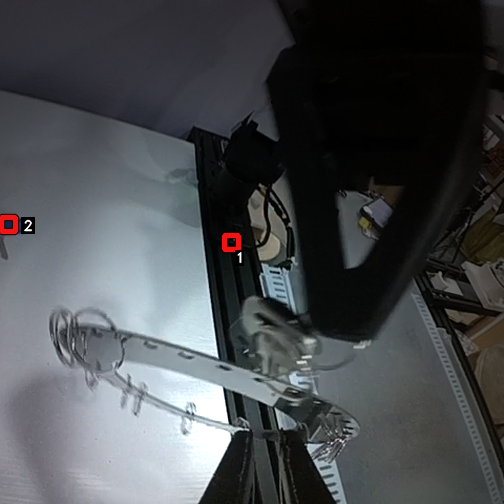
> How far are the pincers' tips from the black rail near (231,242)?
43.5 cm.
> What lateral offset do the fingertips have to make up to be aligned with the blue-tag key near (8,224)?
28.9 cm to the left.
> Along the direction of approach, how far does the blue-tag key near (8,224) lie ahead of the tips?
27.0 cm.
